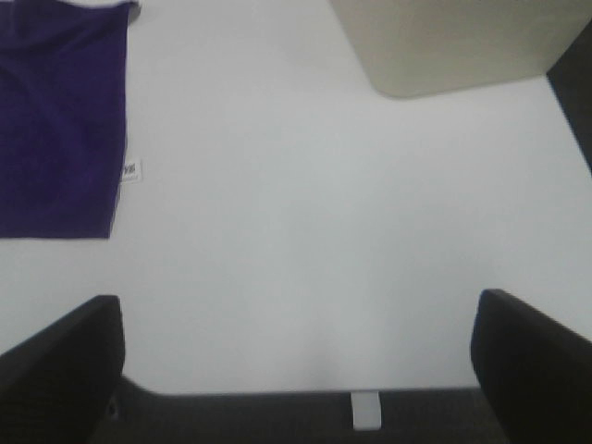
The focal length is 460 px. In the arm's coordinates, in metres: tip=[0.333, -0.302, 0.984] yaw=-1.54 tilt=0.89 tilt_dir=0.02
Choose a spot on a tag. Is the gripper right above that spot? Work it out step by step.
Tag: pixel (130, 171)
Going straight down, the gripper lands at: (286, 421)
Gap right in the picture ≈ -0.143 m
Gap up in the picture ≈ 0.209 m
Picture right, in the arm's axes = (cos(yaw), sin(yaw)) = (cos(-1.54), sin(-1.54)) = (0.031, -1.000)
Picture up, in the arm's axes = (-sin(yaw), cos(yaw)) = (1.000, 0.031)
Move = gap right × picture right + gap up × picture up = -0.143 × (0.031, -1.000) + 0.209 × (1.000, 0.031) = (0.205, 0.149) m
New position = tip + move = (0.333, -0.302) + (0.205, 0.149) = (0.538, -0.153) m
Distance to move = √(0.205² + 0.149²) = 0.253 m
Lined up (within 0.02 m)? 0.253 ≥ 0.02, so no
